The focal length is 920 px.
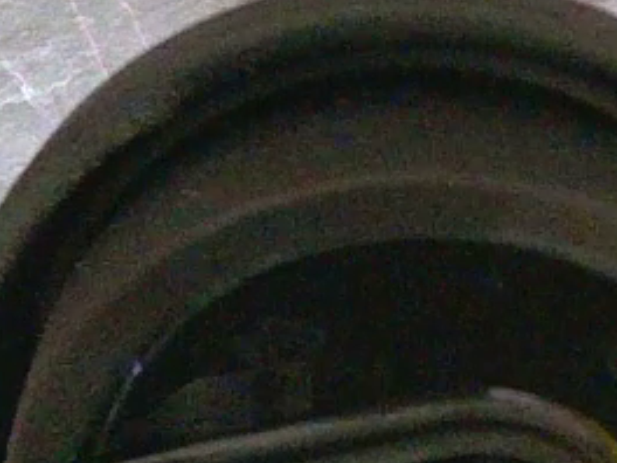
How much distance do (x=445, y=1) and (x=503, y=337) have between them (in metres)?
0.028

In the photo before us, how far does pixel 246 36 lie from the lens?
7.7cm

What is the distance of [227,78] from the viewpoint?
77 millimetres

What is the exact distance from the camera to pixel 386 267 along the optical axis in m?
0.070

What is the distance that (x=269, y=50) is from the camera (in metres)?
0.076

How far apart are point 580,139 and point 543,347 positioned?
1.7 cm

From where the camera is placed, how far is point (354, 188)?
6.5 cm

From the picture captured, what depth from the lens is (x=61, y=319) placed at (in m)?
0.076

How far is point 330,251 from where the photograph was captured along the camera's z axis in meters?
0.070

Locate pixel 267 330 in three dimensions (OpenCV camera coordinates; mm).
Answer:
(-3, 8, 73)

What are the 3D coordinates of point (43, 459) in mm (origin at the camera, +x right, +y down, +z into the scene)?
(-21, 18, 75)

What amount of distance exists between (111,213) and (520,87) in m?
0.037

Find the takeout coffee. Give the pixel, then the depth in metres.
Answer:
(410, 445), 0.074 metres

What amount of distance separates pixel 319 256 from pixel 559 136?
2.2 cm

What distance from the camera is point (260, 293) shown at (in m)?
0.072
